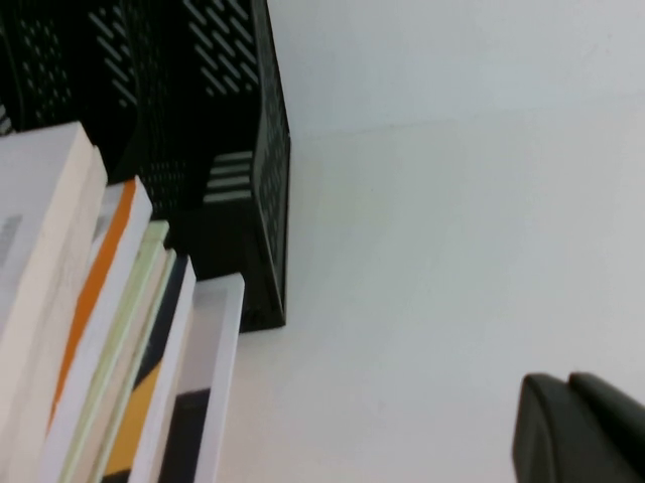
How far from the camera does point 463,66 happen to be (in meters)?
0.586

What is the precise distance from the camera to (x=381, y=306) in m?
0.398

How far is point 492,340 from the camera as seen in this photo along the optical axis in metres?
0.362

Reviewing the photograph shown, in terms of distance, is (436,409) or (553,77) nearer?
(436,409)

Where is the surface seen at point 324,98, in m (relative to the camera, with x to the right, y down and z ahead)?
(0.004, -0.156, 0.606)

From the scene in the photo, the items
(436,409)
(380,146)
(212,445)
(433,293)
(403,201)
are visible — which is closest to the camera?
(212,445)

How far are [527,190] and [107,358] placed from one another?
1.183ft

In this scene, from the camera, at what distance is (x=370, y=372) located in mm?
354

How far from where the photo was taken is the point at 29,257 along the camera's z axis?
0.696 ft

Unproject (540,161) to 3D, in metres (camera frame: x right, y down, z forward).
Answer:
(0.185, -0.079, 0.516)

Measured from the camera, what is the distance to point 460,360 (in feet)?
1.156

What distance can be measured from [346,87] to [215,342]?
360mm

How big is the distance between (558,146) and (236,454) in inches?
15.06

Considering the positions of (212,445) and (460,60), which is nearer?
(212,445)

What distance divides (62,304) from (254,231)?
0.131 m

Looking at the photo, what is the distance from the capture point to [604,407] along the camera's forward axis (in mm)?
99

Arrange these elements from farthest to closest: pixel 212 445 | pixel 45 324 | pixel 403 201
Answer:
pixel 403 201
pixel 212 445
pixel 45 324

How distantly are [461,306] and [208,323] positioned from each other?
6.34 inches

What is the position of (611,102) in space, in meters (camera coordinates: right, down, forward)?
(0.276, -0.145, 0.584)

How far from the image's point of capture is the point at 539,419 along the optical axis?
0.103 metres

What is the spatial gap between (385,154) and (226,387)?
0.322 m

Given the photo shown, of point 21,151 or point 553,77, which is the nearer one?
point 21,151

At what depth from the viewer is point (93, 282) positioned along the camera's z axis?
0.249m
